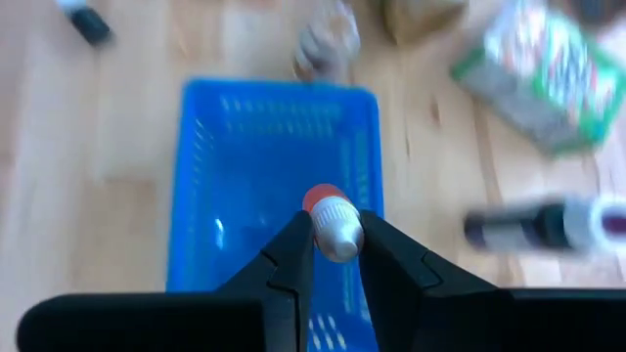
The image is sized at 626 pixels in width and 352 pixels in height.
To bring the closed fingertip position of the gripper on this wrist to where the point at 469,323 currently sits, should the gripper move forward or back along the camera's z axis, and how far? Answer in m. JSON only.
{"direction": "back", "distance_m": 0.065}

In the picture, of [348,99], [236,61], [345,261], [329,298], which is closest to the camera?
[345,261]

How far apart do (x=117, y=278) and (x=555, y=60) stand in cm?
35.1

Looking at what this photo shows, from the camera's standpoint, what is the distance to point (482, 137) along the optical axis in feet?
0.872

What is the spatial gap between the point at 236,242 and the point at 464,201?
177 millimetres

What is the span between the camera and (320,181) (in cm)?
23.5

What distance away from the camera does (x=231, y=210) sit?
221mm

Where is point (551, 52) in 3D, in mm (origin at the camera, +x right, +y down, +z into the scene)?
(186, -94, 243)

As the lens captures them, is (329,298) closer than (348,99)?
No

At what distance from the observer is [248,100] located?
0.652 feet

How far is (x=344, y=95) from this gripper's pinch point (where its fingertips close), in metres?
0.109

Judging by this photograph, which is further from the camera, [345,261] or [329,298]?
[329,298]

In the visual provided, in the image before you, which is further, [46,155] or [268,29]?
[268,29]

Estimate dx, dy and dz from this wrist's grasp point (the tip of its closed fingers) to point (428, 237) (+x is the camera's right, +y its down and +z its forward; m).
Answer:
(0.079, 0.030, 0.131)

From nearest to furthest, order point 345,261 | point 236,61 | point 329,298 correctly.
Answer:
1. point 345,261
2. point 329,298
3. point 236,61

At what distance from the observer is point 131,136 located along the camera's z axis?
0.728 ft

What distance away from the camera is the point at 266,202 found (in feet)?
0.743

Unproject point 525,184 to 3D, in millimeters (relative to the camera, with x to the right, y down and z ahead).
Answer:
(179, 9, 263)

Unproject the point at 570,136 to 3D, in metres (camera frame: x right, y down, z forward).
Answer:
(0.202, -0.029, 0.244)

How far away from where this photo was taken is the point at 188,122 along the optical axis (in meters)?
0.183

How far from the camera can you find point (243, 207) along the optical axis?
22.3 centimetres

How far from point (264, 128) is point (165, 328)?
7.80 inches

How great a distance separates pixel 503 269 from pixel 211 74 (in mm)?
269

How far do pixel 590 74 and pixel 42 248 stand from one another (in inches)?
16.15

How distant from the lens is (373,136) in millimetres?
199

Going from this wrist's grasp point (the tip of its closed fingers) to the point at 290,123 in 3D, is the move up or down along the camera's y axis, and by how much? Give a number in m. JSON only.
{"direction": "up", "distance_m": 0.053}

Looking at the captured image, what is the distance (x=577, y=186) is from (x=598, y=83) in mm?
85
